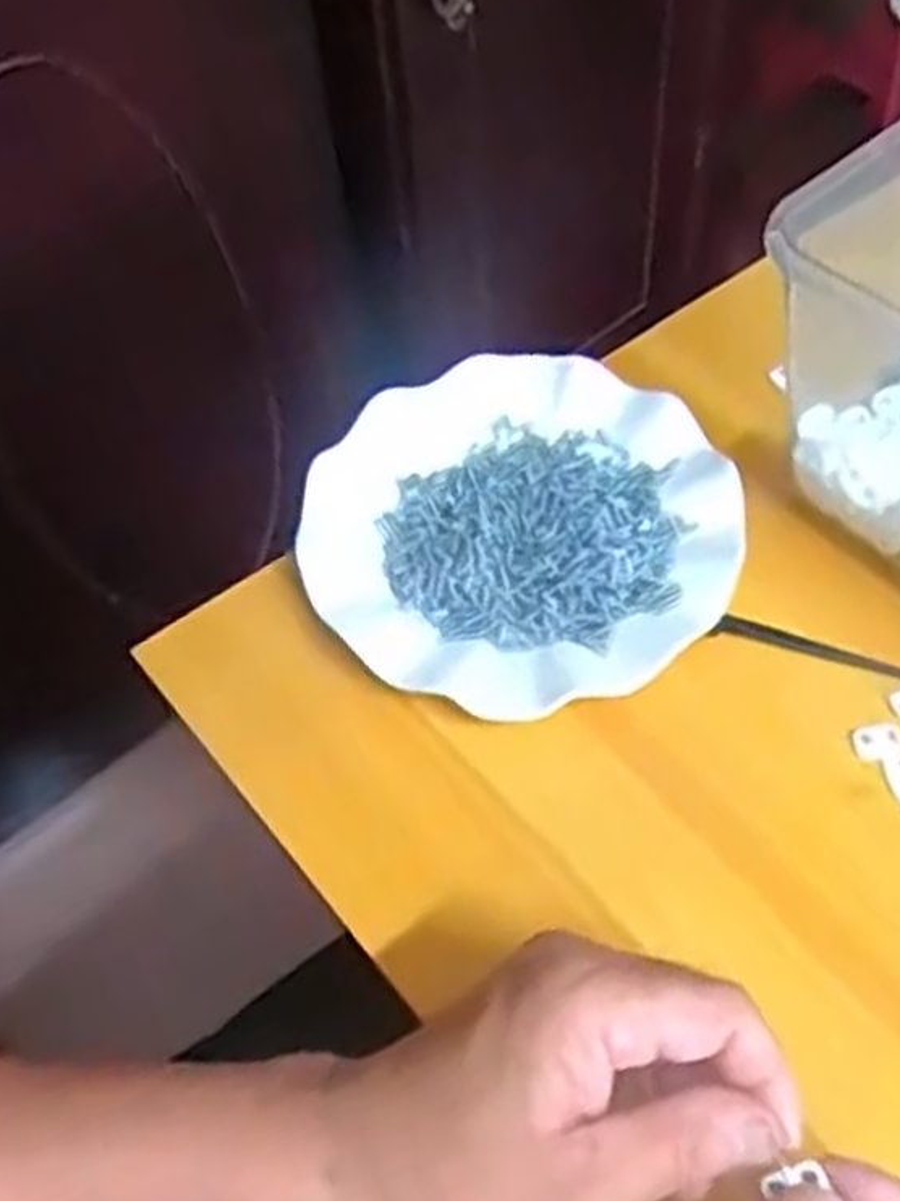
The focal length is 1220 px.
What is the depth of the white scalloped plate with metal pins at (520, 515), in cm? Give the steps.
Edges: (294, 542), (747, 542)
True span ≈ 19.5 cm
Span in the image = 747 - 294 = 453 px
Depth = focal length × true span / span in the image = 1220 × 19.5 / 453 = 52.5 cm
